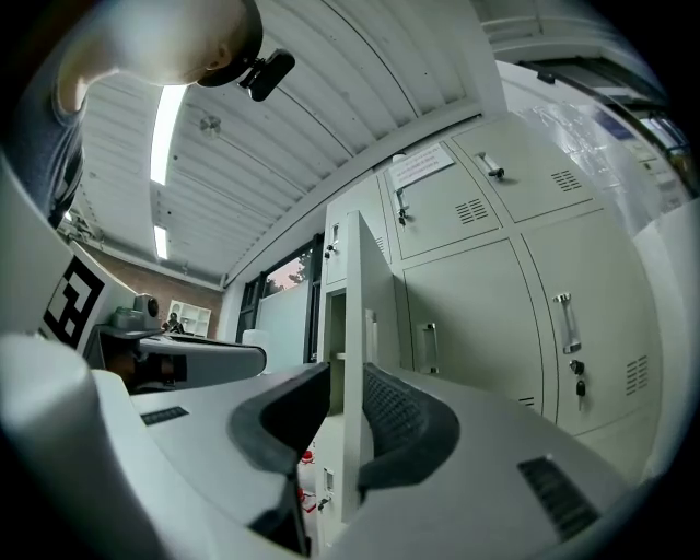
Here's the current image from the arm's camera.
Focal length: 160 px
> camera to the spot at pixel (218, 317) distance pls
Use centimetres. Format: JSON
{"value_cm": 355.0}
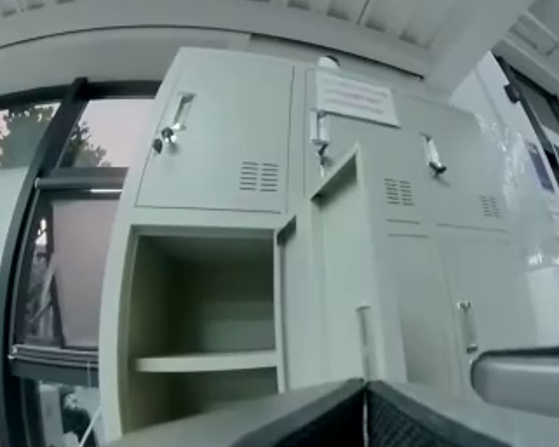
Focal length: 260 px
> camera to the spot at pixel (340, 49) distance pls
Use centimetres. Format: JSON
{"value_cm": 140.4}
